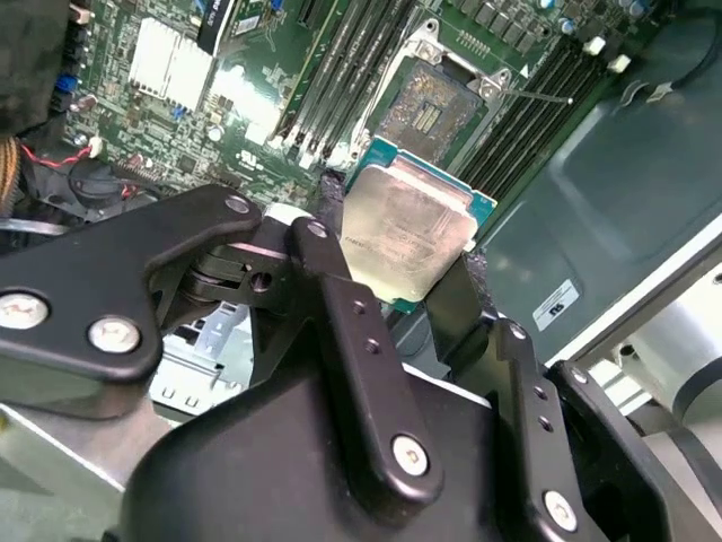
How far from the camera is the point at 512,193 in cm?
32.7

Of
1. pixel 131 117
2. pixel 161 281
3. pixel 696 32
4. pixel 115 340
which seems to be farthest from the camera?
pixel 131 117

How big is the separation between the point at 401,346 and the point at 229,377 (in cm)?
15.0

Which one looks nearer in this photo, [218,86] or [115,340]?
[115,340]

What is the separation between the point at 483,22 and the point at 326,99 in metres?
0.105

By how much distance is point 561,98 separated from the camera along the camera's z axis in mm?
287

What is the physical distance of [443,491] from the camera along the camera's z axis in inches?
2.67

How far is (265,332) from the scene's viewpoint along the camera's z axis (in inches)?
4.22

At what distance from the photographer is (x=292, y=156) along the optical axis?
0.310m

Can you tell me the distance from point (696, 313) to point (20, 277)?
41.7 centimetres

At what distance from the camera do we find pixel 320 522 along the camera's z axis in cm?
5.6

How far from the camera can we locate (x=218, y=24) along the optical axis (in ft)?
0.687

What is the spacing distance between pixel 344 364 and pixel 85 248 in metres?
0.045

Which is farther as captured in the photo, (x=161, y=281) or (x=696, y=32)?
(x=696, y=32)

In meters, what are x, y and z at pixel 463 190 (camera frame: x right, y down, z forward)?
(0.033, -0.025, 0.142)

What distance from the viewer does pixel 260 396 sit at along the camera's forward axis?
68 millimetres

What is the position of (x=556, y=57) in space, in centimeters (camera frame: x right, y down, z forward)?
(12.1, -12.9, 27.1)

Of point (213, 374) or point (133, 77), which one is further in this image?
point (213, 374)

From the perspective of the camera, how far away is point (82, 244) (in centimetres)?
7.1

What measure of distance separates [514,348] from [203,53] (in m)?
0.261

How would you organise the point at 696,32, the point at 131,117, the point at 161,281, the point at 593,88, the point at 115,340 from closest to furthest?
the point at 115,340 < the point at 161,281 < the point at 696,32 < the point at 593,88 < the point at 131,117

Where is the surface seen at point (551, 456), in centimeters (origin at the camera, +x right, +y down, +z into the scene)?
(3.3, 3.2, 7.6)

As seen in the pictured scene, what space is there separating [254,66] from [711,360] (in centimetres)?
37.8
